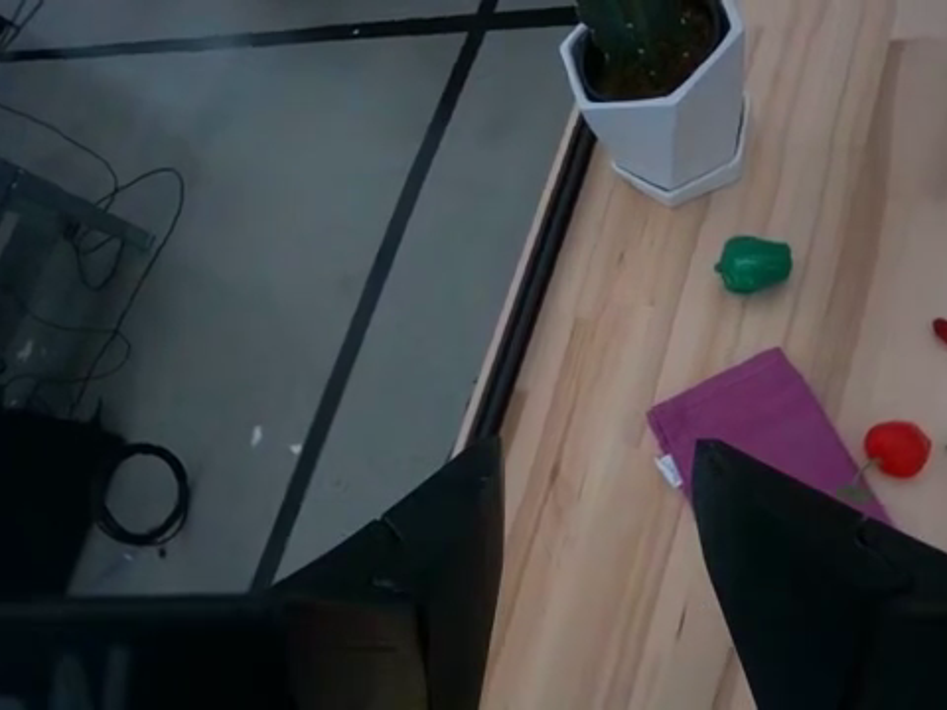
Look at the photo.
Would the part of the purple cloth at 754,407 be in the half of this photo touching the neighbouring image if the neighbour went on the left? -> no
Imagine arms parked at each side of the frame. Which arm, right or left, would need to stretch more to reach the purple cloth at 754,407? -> left
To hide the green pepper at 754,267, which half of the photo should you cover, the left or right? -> right
